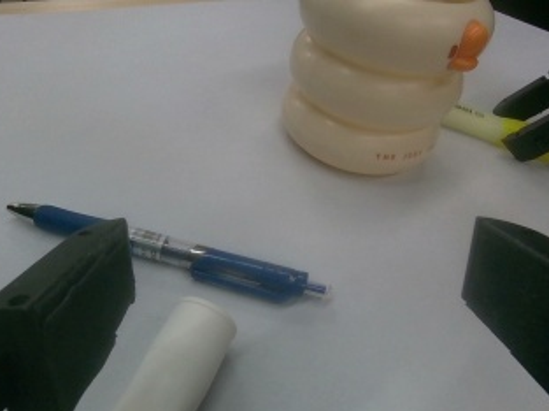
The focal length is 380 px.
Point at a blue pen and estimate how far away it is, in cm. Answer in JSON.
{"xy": [171, 255], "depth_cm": 16.7}
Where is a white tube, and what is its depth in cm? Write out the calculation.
Position in the image: (176, 364)
Edges: (145, 353), (207, 389)
Size in pixels = sqrt((207 - 145)**2 + (389 - 353)**2) = 72 px
Real size ~ 2.3 cm
Distance = focal length * real size / size in pixels = 380 * 2.3 / 72 = 12.1 cm
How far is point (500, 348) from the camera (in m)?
0.163
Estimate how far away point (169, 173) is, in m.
0.216
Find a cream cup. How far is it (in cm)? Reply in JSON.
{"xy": [379, 83], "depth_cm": 19.1}
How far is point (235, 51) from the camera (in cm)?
34.1
